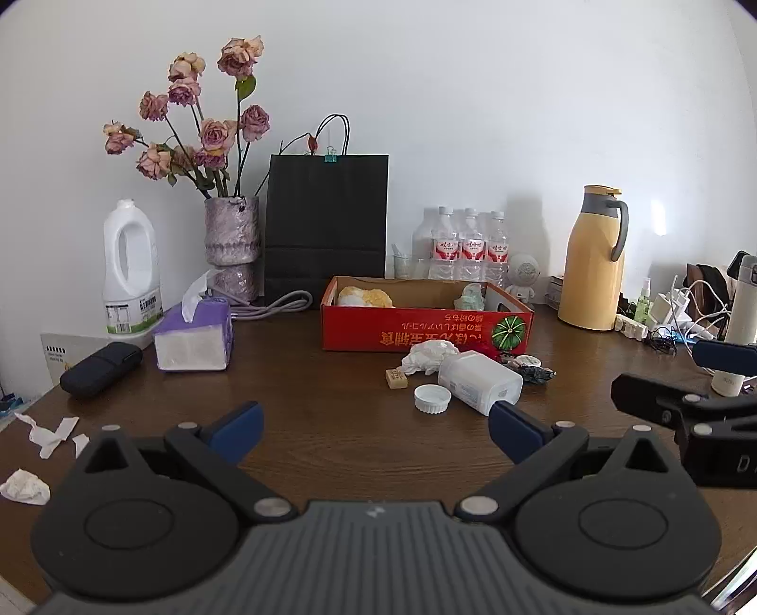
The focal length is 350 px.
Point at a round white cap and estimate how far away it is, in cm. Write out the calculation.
Position in the image: (431, 399)
Endpoints: (414, 399), (451, 399)
Size in the image = 451 - 414 = 37 px
Actual size ≈ 4.1 cm
Distance from the camera = focal length × actual size / size in the image = 350 × 4.1 / 37 = 38.8 cm
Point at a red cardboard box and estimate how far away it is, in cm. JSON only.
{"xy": [426, 326], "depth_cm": 51.3}
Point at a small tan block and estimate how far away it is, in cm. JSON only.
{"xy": [395, 378], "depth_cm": 42.7}
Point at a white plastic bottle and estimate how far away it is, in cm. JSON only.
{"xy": [478, 382], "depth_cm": 36.7}
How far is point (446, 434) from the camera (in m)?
0.342
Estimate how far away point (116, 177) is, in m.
0.677
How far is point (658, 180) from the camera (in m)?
0.792
